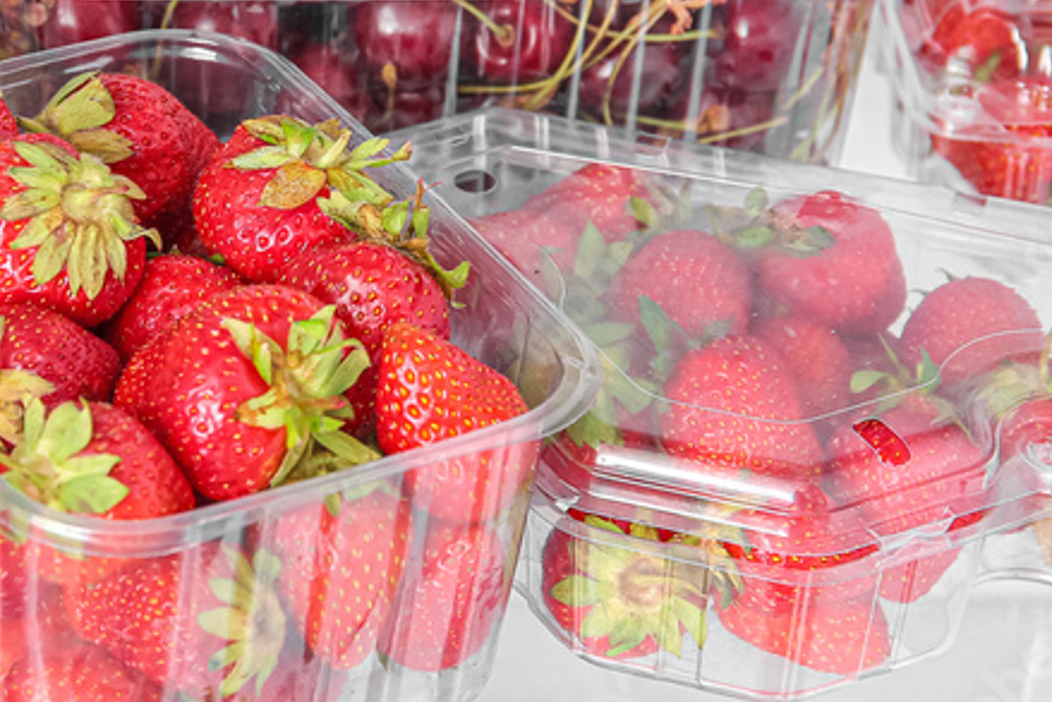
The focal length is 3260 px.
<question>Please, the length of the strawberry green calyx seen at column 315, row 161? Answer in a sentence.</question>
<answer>In real life, the strawberry green calyx seen at column 315, row 161 is about 3.2 centimetres long.</answer>
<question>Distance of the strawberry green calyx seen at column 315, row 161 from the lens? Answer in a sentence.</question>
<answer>From the look of it, the strawberry green calyx seen at column 315, row 161 is 59.3 centimetres from the camera.</answer>
